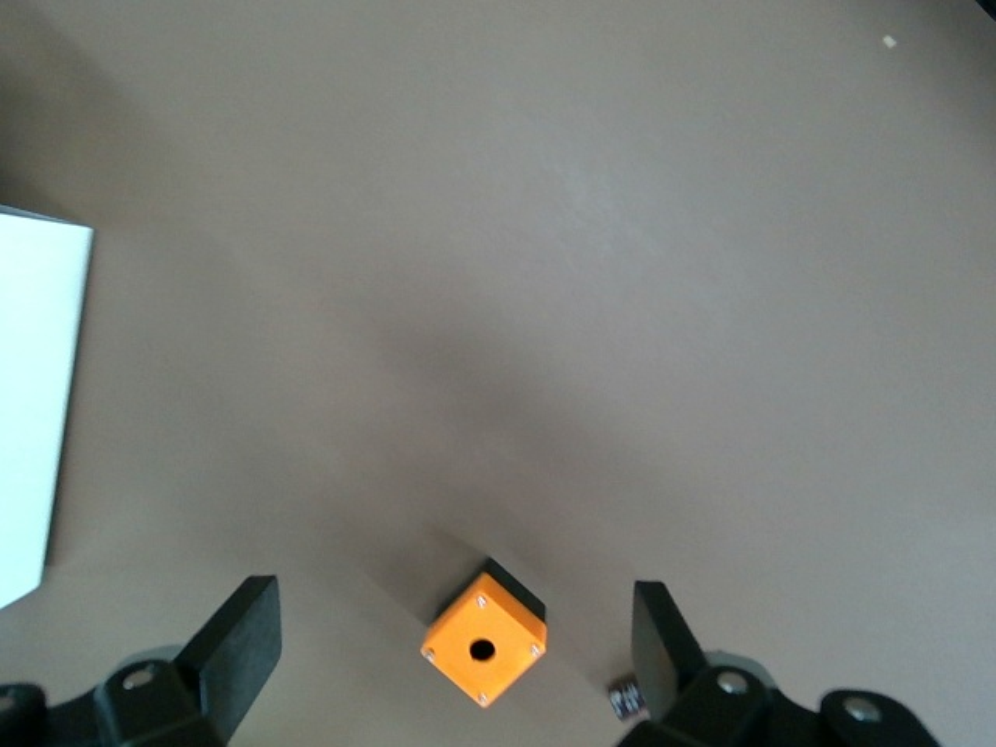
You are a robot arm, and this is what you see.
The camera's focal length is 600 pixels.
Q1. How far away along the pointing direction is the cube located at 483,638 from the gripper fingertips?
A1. About 12.2 in

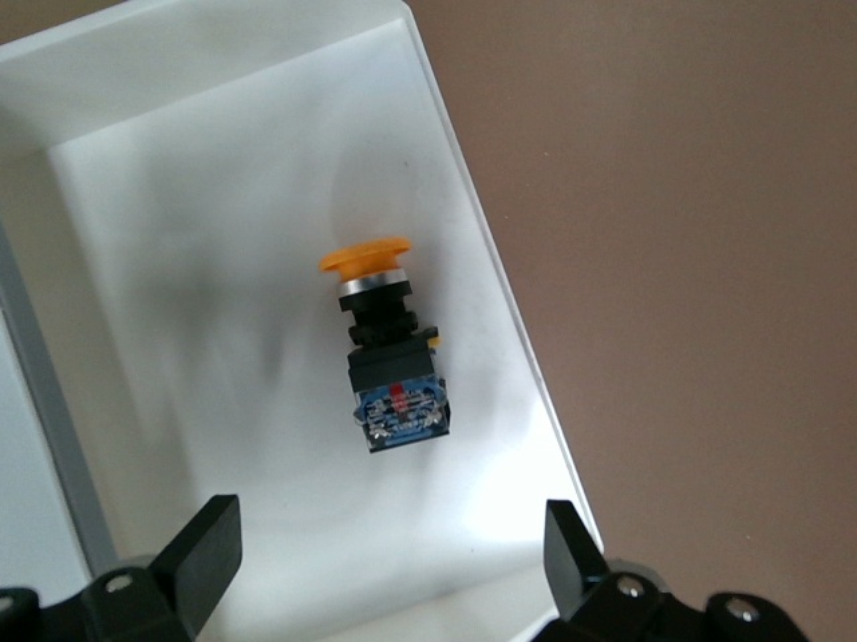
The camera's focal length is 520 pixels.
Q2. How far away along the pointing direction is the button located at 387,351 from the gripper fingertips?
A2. About 1.8 in

